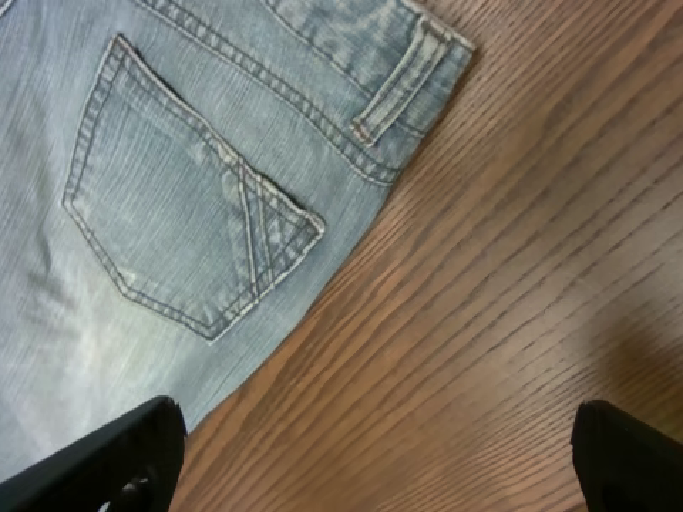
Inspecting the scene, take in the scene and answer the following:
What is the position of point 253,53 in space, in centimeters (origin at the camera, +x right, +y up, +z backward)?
(-3.9, 9.2, -21.2)

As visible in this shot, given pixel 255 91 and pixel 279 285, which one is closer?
pixel 255 91

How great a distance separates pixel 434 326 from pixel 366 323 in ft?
0.121

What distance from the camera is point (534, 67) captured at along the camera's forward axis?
0.181 m

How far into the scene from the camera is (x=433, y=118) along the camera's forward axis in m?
0.200

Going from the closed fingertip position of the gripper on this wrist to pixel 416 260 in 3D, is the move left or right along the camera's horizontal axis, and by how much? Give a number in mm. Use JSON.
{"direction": "right", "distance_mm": 30}

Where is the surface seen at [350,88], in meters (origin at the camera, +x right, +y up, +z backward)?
(0.005, 0.075, -0.205)

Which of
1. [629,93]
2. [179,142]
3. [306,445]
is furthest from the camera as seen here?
[306,445]

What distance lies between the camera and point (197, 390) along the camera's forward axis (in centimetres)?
30.6

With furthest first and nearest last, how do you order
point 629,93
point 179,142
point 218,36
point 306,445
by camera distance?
point 306,445
point 179,142
point 218,36
point 629,93

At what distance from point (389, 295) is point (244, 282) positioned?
0.271 ft

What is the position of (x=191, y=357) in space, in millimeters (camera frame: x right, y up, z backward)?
(-93, -64, -297)

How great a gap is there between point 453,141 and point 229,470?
0.882ft

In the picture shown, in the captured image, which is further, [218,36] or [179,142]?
[179,142]

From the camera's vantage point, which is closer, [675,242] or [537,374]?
[675,242]

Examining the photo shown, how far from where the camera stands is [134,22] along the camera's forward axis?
224mm

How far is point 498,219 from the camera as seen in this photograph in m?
0.208

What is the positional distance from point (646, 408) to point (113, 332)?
0.314m

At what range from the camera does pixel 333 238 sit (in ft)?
0.774

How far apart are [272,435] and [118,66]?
0.757 ft

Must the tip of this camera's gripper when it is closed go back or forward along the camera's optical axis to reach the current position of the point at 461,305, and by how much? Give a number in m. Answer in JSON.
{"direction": "forward", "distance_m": 0.135}

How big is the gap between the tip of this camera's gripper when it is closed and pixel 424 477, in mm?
216

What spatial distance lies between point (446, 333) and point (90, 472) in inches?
7.58

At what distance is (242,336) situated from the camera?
0.911 feet

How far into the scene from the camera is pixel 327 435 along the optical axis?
0.290 m

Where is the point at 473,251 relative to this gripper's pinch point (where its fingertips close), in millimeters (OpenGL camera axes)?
(56, 37, -122)

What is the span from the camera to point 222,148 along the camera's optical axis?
0.774ft
